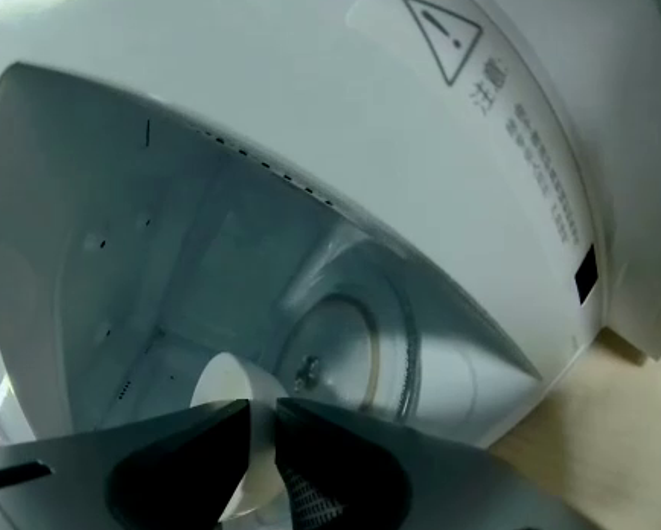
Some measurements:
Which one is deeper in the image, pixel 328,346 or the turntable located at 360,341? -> pixel 328,346
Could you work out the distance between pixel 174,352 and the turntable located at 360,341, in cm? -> 28.2 centimetres
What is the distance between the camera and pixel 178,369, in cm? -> 26.8 centimetres
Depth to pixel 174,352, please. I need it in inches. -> 11.0 inches
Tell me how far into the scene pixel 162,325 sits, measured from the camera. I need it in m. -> 0.280 metres
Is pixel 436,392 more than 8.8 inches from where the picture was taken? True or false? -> false
